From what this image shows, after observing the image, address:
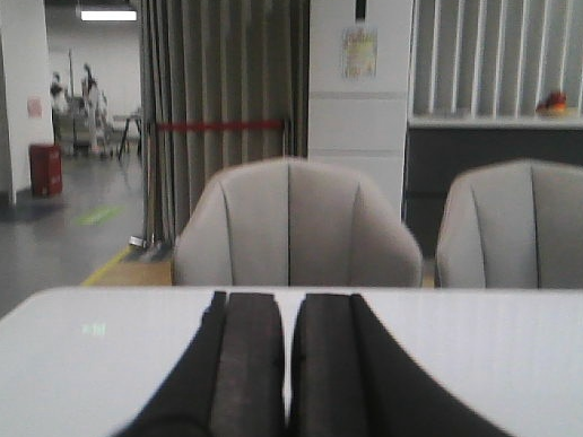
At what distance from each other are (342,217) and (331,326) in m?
1.046

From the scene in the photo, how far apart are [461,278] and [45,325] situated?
2.479ft

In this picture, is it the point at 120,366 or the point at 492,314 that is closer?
the point at 120,366

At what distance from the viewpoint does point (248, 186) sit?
1.144 m

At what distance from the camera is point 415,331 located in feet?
2.434

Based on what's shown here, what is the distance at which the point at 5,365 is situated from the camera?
0.652 meters

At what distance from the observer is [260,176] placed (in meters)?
1.165

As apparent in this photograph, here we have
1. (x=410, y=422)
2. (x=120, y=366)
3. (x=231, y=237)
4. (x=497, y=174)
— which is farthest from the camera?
(x=497, y=174)

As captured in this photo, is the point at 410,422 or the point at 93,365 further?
the point at 93,365

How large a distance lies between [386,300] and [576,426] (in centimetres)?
35.9

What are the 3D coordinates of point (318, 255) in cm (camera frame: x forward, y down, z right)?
(115.5, 7.8, 5.5)

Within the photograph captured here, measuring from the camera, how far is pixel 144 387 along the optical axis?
0.600 meters

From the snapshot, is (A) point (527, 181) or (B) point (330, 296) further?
(A) point (527, 181)

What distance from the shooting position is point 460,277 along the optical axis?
1.105m

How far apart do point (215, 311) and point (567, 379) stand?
0.615 m

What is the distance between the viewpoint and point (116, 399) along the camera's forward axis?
0.577m

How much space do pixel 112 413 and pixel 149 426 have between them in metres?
0.529

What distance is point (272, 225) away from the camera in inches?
45.61

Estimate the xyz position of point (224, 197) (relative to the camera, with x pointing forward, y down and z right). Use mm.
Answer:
(1124, -44, -137)

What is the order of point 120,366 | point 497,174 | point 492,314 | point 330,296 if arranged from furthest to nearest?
point 497,174 → point 492,314 → point 120,366 → point 330,296

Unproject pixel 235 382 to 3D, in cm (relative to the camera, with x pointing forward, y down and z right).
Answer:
(8.6, 2.5, -0.9)

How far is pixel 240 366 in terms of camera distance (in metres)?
0.089
